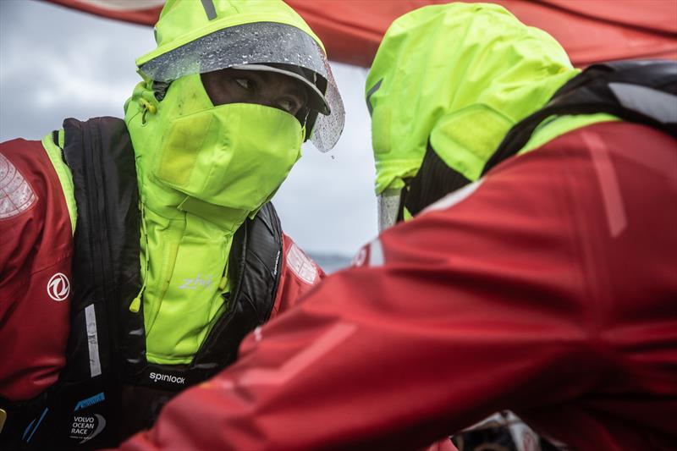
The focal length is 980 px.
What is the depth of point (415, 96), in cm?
94.5
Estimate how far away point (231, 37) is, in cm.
121.4
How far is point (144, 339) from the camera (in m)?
1.224
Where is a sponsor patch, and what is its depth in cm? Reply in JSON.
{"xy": [301, 265], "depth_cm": 145.8}
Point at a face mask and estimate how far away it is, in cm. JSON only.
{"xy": [212, 149], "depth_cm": 123.8}
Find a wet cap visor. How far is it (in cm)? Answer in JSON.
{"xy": [255, 54], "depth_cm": 121.2}
